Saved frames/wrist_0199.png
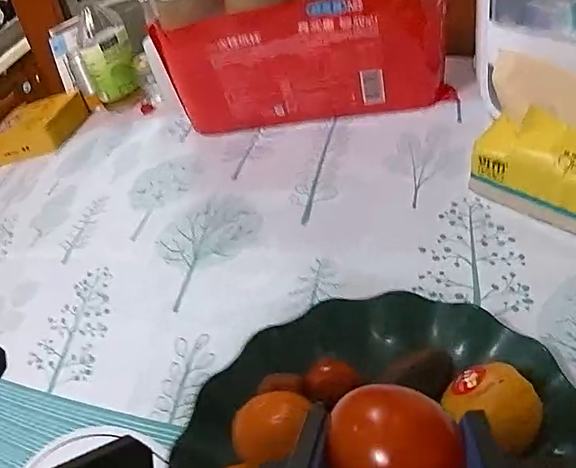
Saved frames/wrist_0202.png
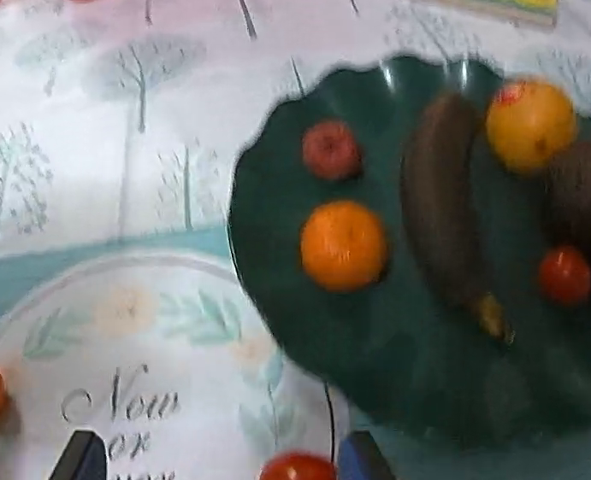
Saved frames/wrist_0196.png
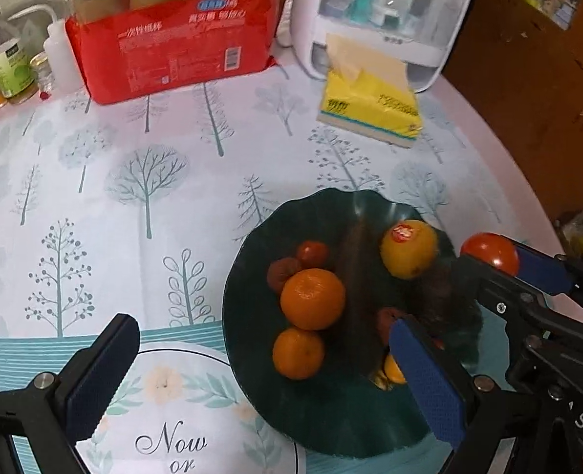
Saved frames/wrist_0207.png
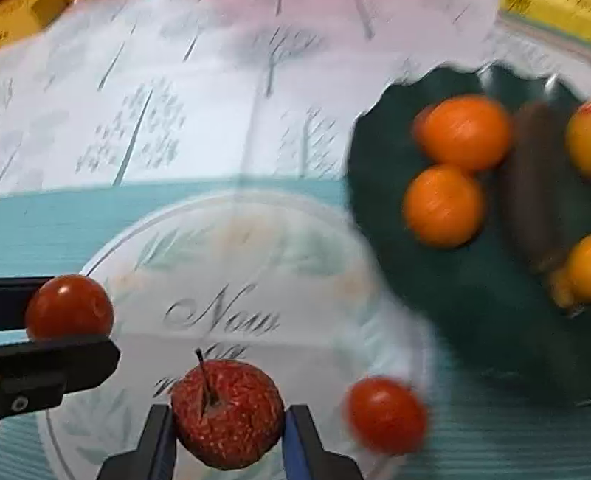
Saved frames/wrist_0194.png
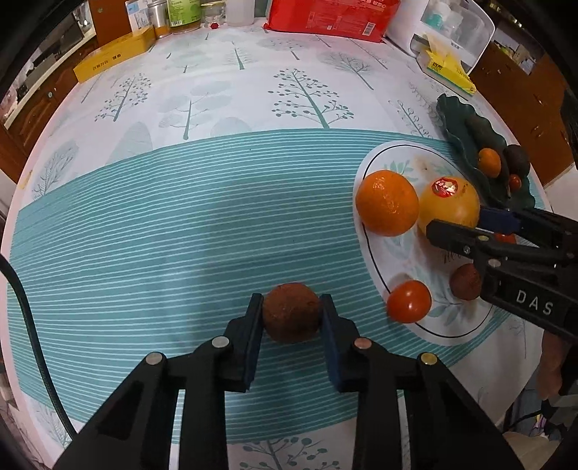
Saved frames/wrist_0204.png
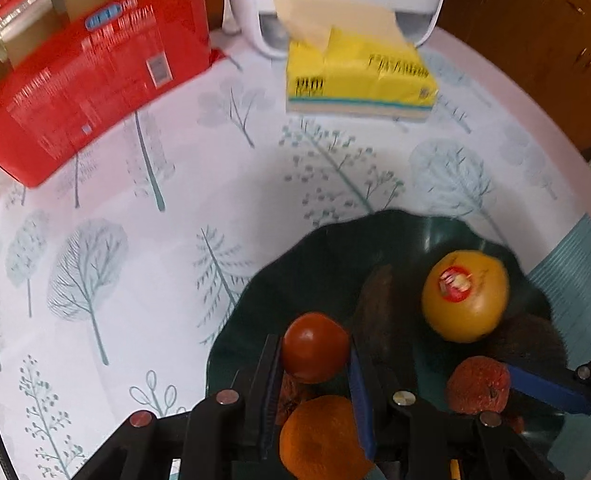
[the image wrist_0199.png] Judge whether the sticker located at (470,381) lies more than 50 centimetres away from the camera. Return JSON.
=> {"value": false}
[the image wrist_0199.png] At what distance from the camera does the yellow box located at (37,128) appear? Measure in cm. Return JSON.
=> {"value_cm": 61.5}
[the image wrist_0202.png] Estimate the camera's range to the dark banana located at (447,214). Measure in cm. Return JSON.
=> {"value_cm": 22.7}
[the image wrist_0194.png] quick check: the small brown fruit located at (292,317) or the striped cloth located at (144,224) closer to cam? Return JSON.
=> {"value": "small brown fruit"}
